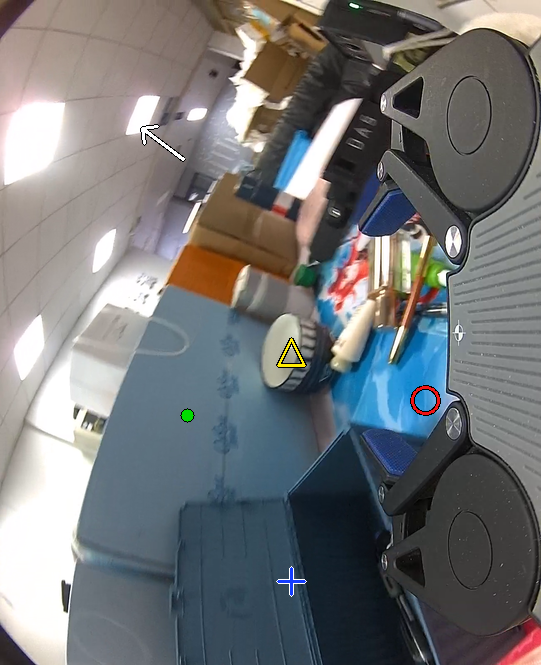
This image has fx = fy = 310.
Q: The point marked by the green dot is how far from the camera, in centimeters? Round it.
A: approximately 35 cm
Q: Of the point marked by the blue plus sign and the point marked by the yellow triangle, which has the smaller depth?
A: the point marked by the blue plus sign
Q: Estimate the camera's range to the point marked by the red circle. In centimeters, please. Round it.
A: approximately 27 cm
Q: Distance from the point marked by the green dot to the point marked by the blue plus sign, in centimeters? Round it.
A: approximately 23 cm
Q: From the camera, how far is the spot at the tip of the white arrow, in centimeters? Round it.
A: approximately 339 cm
